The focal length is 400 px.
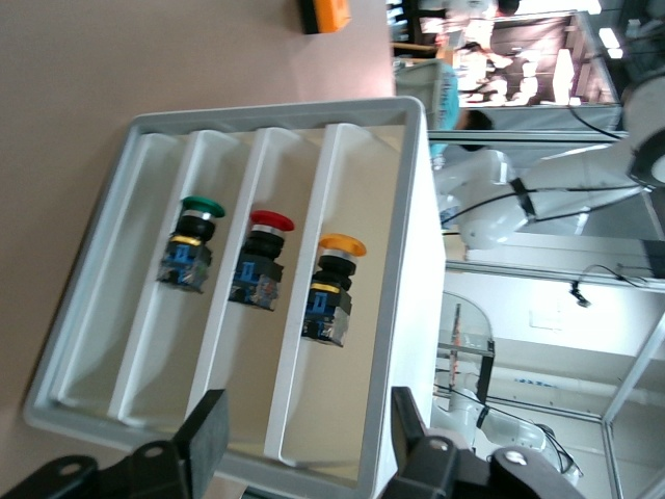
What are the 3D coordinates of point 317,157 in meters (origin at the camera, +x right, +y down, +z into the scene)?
(-0.016, -0.084, 0.352)

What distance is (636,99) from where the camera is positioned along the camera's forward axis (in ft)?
2.227

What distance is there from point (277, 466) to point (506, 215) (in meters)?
0.786

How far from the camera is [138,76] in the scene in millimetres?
397

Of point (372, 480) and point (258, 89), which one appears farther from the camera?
point (258, 89)

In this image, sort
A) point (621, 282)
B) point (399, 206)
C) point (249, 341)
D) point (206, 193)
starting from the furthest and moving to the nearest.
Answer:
point (621, 282) > point (206, 193) > point (249, 341) > point (399, 206)

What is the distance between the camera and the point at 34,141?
1.028 ft

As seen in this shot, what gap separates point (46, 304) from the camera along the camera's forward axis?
1.096 feet

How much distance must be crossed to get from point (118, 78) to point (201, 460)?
0.377 metres

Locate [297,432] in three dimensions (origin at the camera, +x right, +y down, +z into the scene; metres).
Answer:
(-0.026, 0.120, 0.270)

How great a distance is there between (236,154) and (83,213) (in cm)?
14.5

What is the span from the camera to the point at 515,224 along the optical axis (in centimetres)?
89.1

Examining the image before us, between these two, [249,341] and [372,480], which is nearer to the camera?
[372,480]

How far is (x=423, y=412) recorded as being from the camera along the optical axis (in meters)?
0.429

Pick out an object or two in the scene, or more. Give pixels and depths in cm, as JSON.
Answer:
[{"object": "button", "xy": [333, 286], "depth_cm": 28.4}, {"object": "cabinet", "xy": [307, 437], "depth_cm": 27.0}]

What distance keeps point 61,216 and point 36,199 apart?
24 millimetres

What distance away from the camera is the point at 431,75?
1923mm

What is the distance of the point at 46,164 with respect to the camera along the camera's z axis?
1.061 feet
